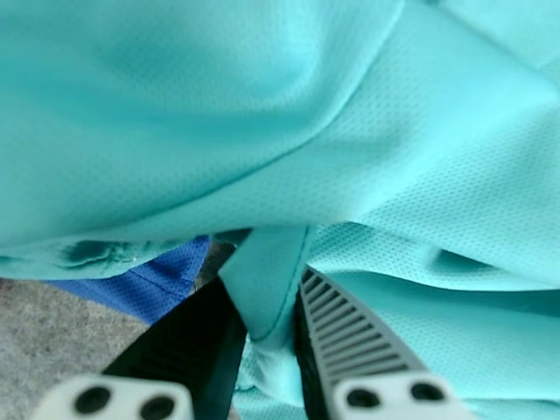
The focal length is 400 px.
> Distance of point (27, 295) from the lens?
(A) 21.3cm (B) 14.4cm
B
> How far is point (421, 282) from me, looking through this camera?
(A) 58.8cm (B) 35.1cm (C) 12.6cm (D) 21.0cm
C
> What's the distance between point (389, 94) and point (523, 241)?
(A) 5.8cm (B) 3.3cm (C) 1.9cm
A
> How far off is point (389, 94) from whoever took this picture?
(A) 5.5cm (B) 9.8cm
B
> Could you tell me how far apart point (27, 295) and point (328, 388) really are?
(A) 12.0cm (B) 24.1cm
A
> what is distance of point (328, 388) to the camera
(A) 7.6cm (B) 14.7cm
A
